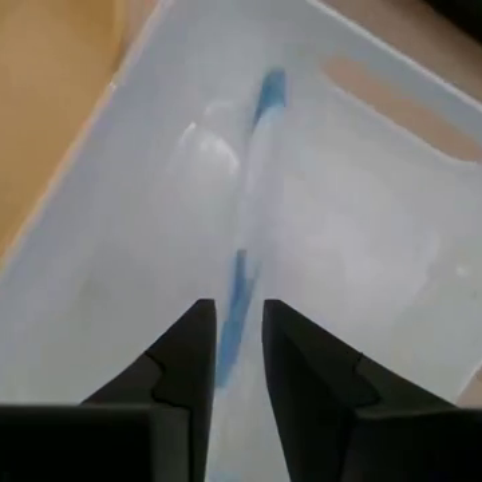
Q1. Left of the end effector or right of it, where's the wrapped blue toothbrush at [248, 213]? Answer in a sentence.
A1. In the photo, the wrapped blue toothbrush at [248, 213] is found to the right of the gripper.

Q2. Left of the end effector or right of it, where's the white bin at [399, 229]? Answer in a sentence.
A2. In the photo, the white bin at [399, 229] is found to the right of the gripper.

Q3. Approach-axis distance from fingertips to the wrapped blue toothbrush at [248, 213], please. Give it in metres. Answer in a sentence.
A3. The along-axis distance from the fingertips to the wrapped blue toothbrush at [248, 213] works out to 0.080 m.

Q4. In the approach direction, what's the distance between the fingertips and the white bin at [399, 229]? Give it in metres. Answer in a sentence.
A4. The forward offset of the white bin at [399, 229] from the gripper's fingertips along the gripper's axis is 0.078 m.

